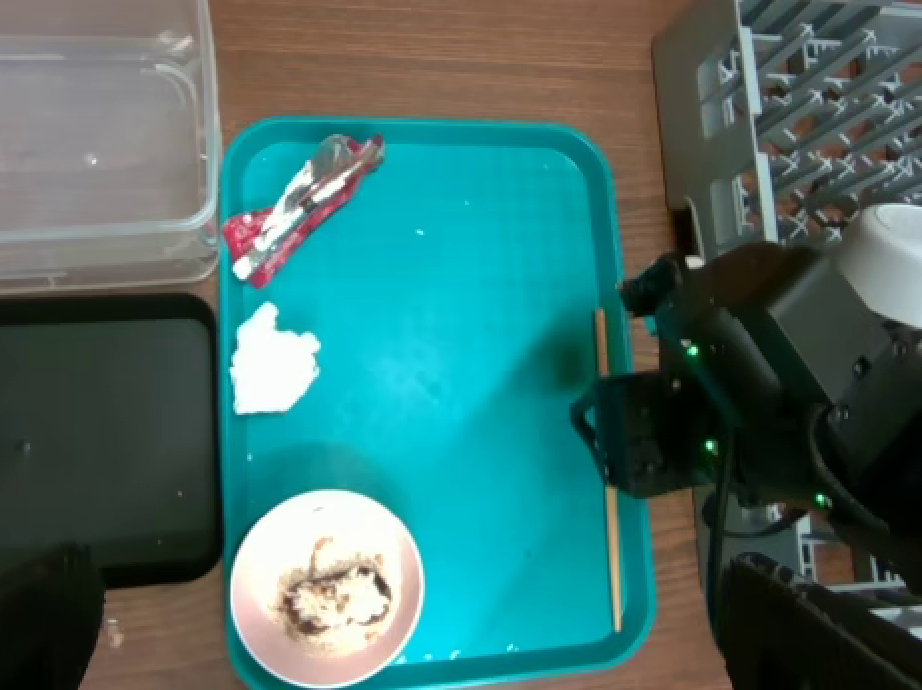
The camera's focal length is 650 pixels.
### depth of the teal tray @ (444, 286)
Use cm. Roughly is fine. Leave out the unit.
50

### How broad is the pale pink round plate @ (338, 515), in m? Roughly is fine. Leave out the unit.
0.12

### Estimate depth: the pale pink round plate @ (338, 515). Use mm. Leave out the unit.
432

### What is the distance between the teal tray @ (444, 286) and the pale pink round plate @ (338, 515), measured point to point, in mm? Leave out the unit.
187

